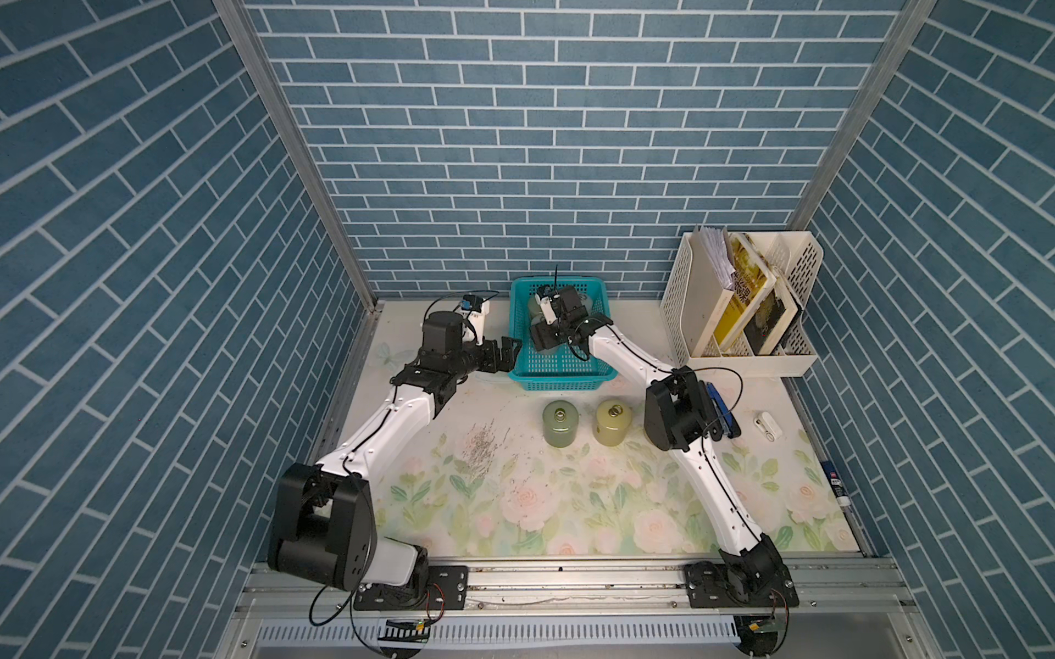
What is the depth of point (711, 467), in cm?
68.0
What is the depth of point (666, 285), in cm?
114.4
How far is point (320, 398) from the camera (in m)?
1.014
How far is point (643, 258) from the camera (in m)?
1.157
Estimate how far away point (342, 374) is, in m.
1.121
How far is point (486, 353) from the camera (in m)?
0.765
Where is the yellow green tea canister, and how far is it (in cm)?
(560, 416), 88.4 cm
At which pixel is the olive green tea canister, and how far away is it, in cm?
(611, 427), 88.7 cm
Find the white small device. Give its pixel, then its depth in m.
(765, 422), 0.944 m
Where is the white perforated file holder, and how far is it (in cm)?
(733, 302), 101.6 cm
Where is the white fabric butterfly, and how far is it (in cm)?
(383, 350), 112.1 cm
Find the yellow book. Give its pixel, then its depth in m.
(753, 278), 0.945 m
